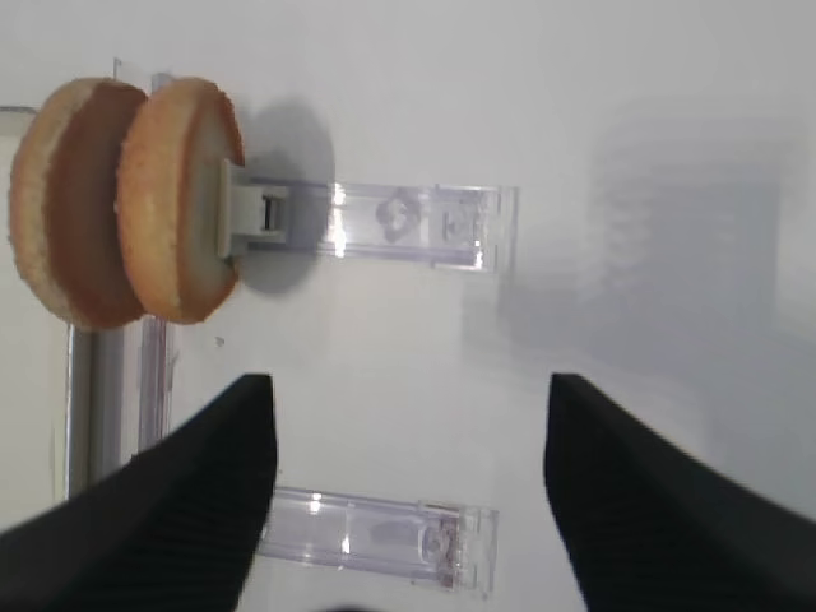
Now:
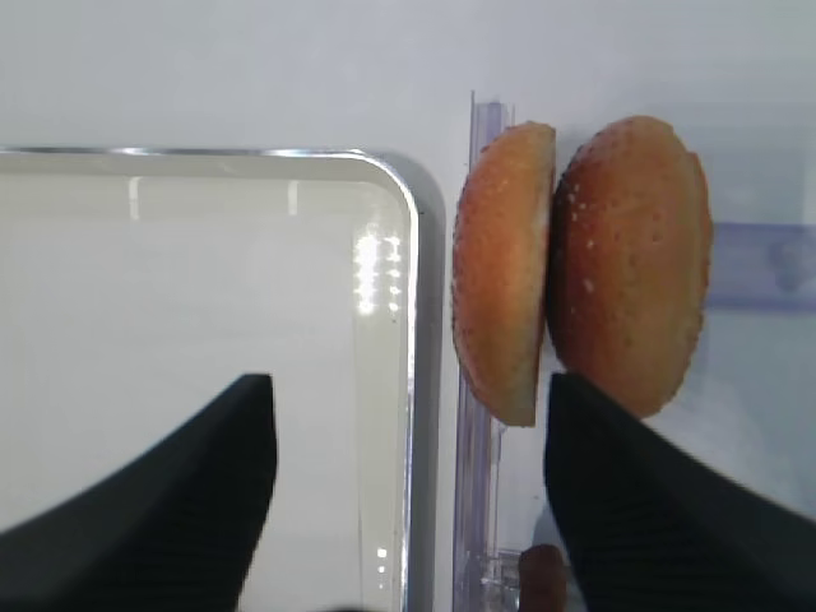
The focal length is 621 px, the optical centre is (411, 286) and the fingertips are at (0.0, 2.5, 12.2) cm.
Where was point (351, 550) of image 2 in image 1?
[45, 468]
